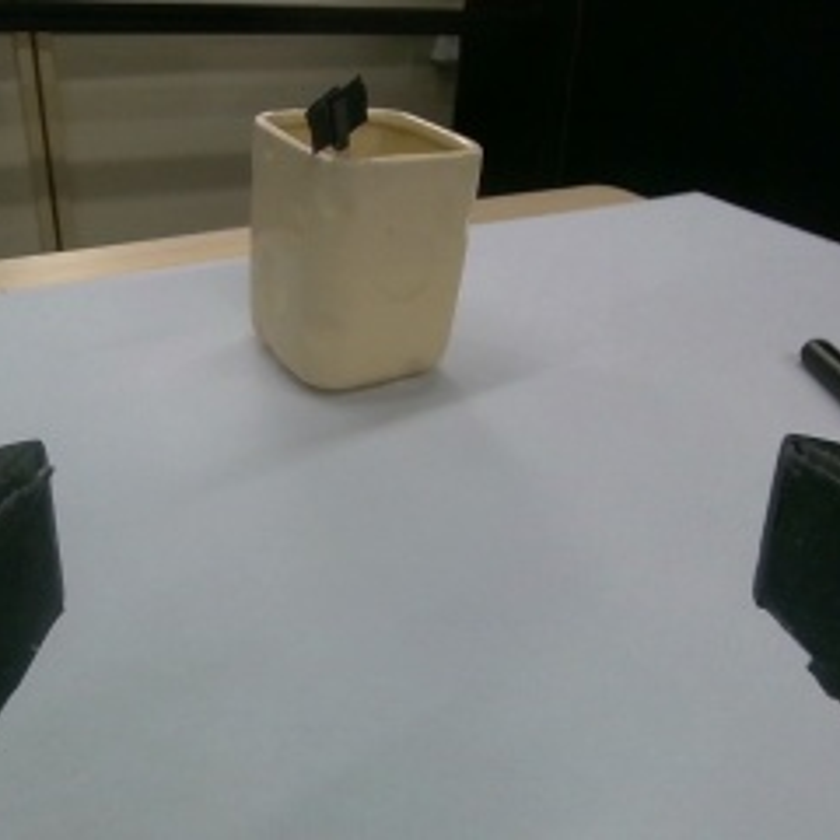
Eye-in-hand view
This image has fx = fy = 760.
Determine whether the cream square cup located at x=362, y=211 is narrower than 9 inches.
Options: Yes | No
Yes
